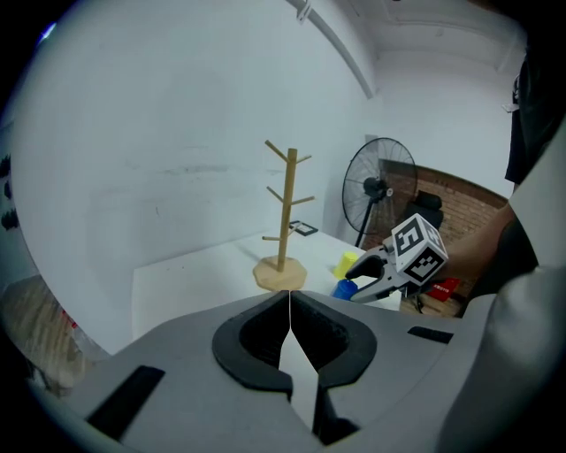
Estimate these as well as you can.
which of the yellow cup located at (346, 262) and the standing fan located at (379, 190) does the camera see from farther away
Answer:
the standing fan
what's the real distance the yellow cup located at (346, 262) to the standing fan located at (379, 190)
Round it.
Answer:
86cm
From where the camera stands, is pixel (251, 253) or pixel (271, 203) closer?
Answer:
pixel (251, 253)
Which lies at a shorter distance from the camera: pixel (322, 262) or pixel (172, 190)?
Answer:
pixel (172, 190)
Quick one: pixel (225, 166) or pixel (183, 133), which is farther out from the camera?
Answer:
pixel (225, 166)
